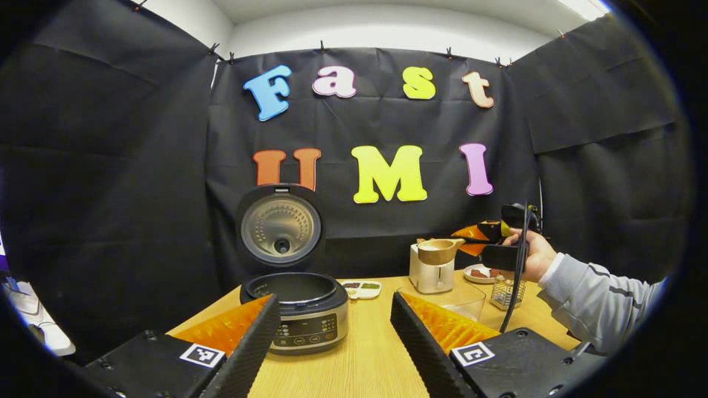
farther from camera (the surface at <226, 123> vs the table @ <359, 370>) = the surface at <226, 123>
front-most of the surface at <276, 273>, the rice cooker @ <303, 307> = the rice cooker @ <303, 307>
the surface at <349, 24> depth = 150.5 centimeters
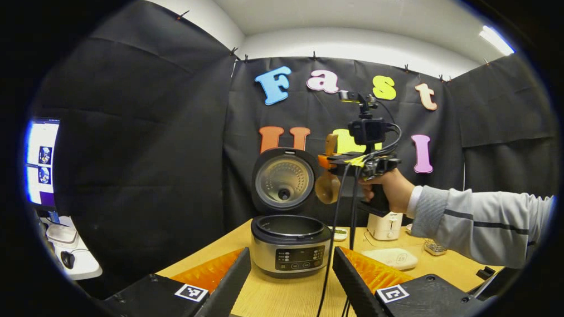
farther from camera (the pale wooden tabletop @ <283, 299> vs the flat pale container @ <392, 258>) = the flat pale container
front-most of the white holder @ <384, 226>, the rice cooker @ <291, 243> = the rice cooker
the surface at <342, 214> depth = 97.4 centimeters
